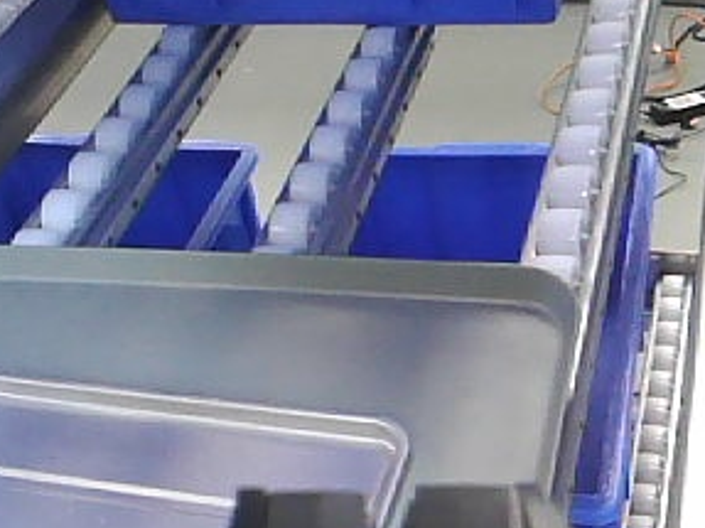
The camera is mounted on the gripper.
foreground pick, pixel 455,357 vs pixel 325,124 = Pixel 455,357
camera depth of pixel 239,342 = 59 cm
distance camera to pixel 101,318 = 62 cm
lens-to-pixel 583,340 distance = 56 cm
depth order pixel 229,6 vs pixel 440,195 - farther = Pixel 440,195
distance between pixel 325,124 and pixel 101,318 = 20 cm
